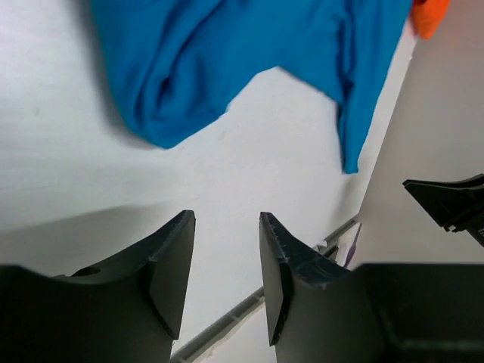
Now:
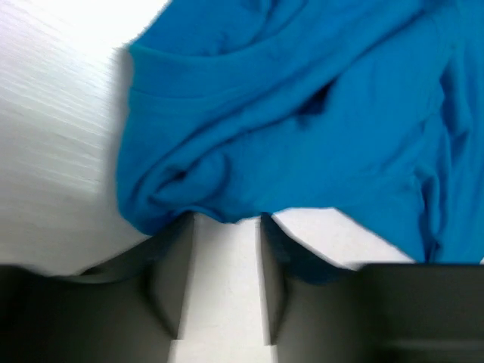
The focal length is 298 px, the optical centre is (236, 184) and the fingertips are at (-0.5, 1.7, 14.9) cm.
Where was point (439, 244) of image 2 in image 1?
[352, 83]
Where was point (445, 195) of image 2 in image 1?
[354, 36]
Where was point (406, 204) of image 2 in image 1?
[327, 49]
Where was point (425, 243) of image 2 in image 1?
[341, 82]
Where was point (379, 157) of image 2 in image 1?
[305, 11]
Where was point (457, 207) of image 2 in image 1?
[364, 46]
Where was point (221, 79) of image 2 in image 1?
out of view
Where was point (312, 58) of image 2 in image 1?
out of view
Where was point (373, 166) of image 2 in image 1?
[302, 20]
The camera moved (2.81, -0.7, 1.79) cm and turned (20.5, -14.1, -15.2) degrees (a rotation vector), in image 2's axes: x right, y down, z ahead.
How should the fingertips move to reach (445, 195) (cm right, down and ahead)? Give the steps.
In image 1: (354, 36)
Lens distortion: too large to triangulate
Depth by eye ≈ 26.4 cm
Right of the camera ≈ 18.8 cm
Down from the camera ≈ 1.0 cm
From the fingertips = (right, down, depth) - fingertips = (18.8, 1.0, 26.4) - (-0.5, 1.7, 14.9) = (19.3, -0.7, 11.5) cm
Is that point where the fingertips would close? no
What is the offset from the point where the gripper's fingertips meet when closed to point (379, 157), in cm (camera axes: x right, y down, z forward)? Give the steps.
In image 1: (305, 11)
Lens distortion: small
Without the rotation = (305, 11) rotated by (-20.5, 14.1, 15.2) degrees = (405, 155)
Shift in x = 405 - 379 = 26 px
Pixels from centre = 405 - 236 = 169 px
Depth = (focal length × move right - pixels from centre × move ahead) / shift = (298 × 2.81 - 169 × 1.79) / 26 = (837.38 - 302.51) / 26 = 534.87 / 26 = 20.6 cm
Right of the camera = (x - centre x) × depth / focal length = (379 - 236) × 20.6 / 298 = 9.9 cm
Down from the camera = (y - centre y) × depth / focal length = (157 - 184) × 20.6 / 298 = -1.9 cm
From the fingertips = (right, down, depth) - fingertips = (9.9, -1.9, 20.6) - (-0.5, 1.7, 14.9) = (10.4, -3.6, 5.7) cm
Is that point where the fingertips would close? no
